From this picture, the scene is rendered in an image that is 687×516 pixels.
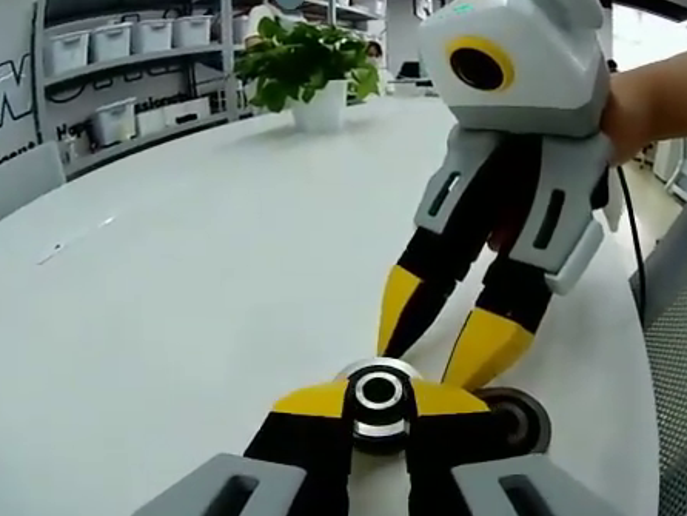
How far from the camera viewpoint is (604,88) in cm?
9.0

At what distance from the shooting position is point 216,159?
0.601m

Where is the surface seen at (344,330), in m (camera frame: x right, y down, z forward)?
(0.000, 0.041, 0.182)

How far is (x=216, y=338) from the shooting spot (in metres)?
0.182

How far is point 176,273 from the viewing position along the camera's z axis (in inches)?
9.73

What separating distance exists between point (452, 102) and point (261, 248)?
0.637ft

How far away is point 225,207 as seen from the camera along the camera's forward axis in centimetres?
36.4

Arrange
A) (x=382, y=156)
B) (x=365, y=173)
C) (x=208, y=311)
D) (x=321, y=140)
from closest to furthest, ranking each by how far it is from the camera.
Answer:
(x=208, y=311) → (x=365, y=173) → (x=382, y=156) → (x=321, y=140)

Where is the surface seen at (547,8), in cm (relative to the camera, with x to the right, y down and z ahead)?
(7.0, -8.9, 7.3)

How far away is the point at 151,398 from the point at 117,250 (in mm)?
221

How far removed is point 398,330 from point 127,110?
237.4 centimetres

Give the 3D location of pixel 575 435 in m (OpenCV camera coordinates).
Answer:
(0.098, 0.083, 0.102)

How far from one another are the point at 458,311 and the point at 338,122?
68.8 cm

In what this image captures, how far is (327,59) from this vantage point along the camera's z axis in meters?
0.643

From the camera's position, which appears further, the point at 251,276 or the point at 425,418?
the point at 251,276

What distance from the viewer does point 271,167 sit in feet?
1.637

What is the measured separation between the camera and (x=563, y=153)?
10.5 centimetres

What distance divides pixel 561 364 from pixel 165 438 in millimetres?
203

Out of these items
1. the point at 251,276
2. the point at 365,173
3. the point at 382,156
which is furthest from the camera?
the point at 382,156

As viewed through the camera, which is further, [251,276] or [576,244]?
[251,276]

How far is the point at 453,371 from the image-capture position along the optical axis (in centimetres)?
11.6

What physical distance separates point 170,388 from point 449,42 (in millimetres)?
207

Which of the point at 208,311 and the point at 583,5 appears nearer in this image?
the point at 583,5
